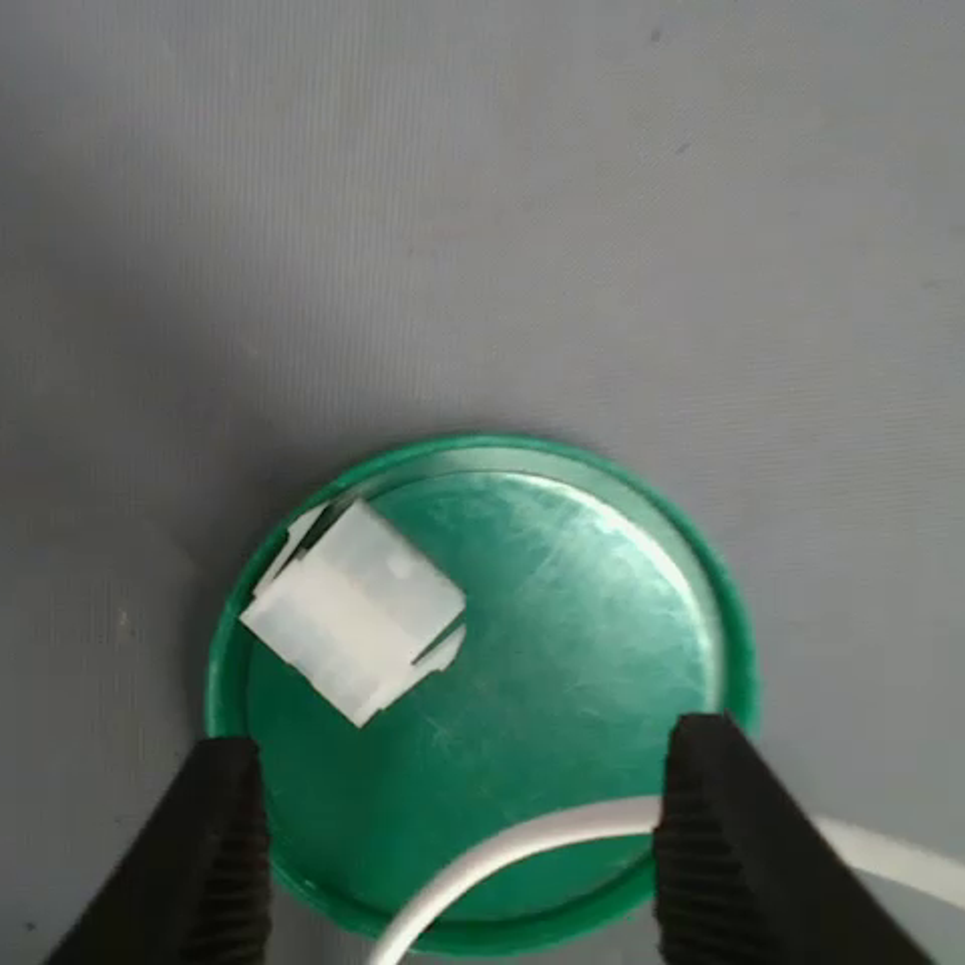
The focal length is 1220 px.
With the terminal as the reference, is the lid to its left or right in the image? Right.
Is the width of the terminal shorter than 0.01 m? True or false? False.
